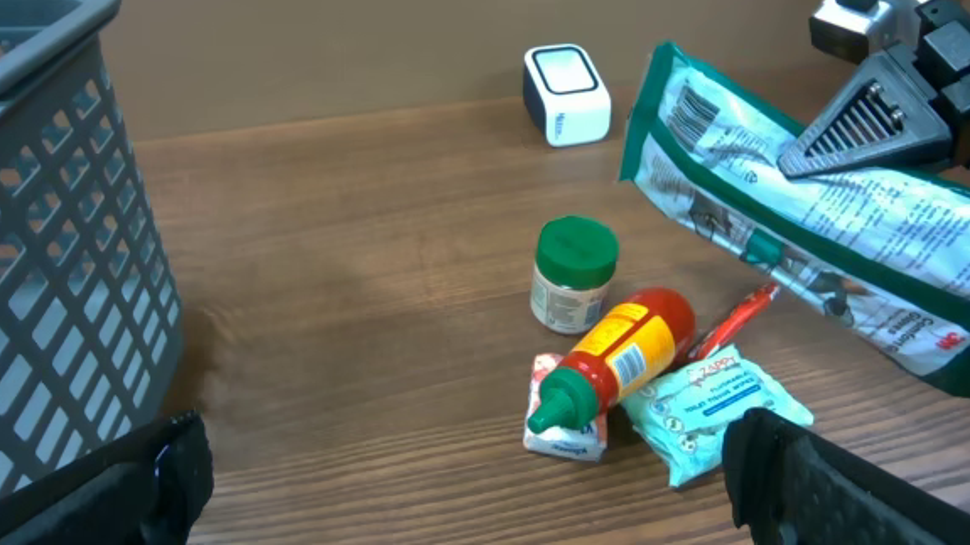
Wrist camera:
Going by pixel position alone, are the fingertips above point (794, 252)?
No
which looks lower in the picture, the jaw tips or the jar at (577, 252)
The jaw tips
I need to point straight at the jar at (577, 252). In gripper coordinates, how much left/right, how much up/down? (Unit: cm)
8 centimeters right; 13 centimeters down
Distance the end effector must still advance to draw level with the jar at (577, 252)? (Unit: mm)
321 millimeters
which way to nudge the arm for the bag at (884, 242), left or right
Right
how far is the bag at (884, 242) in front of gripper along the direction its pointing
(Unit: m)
0.21 meters
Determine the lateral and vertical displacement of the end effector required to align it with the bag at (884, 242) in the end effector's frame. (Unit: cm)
23 centimeters right; 6 centimeters down
